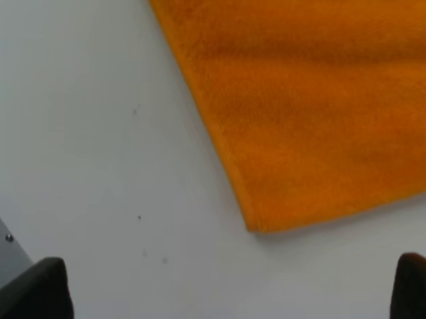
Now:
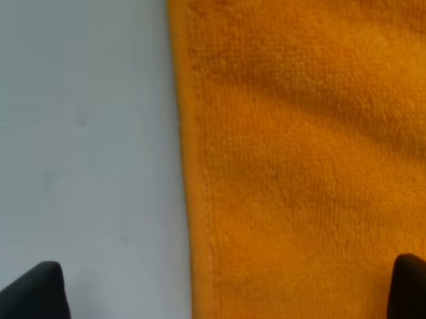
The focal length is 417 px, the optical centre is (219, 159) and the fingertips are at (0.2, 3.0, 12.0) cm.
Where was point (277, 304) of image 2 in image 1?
[292, 189]
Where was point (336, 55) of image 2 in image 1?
[266, 17]
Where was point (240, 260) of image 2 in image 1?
[257, 166]
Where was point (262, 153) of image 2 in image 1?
[245, 92]
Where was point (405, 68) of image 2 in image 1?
[312, 8]
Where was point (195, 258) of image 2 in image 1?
[228, 172]
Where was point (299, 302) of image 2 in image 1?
[306, 185]
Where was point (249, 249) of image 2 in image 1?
[261, 158]
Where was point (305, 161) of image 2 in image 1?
[274, 89]
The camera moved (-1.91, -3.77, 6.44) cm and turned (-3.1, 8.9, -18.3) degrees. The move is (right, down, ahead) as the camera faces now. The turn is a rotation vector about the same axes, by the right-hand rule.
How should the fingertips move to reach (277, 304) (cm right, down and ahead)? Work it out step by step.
Same point in image 1: (292, 189)
Lens distortion: small
Without the rotation = (292, 189) rotated by (3.1, -8.9, 18.3) degrees = (218, 177)
Parallax in y = 177 - 304 = -127 px
Pixels from centre = 177 - 159 = 18 px
Depth = (focal length * move down - pixels from centre * move ahead) / parallax = (417 * (-3.77) - 18 * 6.44) / (-127) = (-1572.09 - 115.92) / (-127) = -1688.01 / (-127) = 13.3 cm
Right of the camera = (x - centre x) * depth / focal length = (277 - 219) * 13.3 / 417 = 1.8 cm
Down from the camera = (y - centre y) * depth / focal length = (304 - 159) * 13.3 / 417 = 4.6 cm
Offset = (right, down, depth) - fingertips = (1.8, 4.6, 13.3) - (0.2, 3.0, 12.0) = (1.6, 1.6, 1.3) cm
Would closing now pinch that exact spot? no
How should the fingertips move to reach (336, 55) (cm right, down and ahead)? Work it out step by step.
Same point in image 1: (266, 17)
Lens distortion: small
Without the rotation = (266, 17) rotated by (3.1, -8.9, 18.3) degrees = (248, 6)
Parallax in x = 248 - 336 = -88 px
Pixels from centre = 248 - 219 = 29 px
Depth = (focal length * move right - pixels from centre * move ahead) / parallax = (417 * (-1.91) - 29 * 6.44) / (-88) = (-796.47 - 186.76) / (-88) = -983.23 / (-88) = 11.2 cm
Right of the camera = (x - centre x) * depth / focal length = (336 - 219) * 11.2 / 417 = 3.1 cm
Down from the camera = (y - centre y) * depth / focal length = (55 - 159) * 11.2 / 417 = -2.8 cm
Offset = (right, down, depth) - fingertips = (3.1, -2.8, 11.2) - (0.2, 3.0, 12.0) = (2.9, -5.8, -0.8) cm
Would closing now pinch that exact spot? no
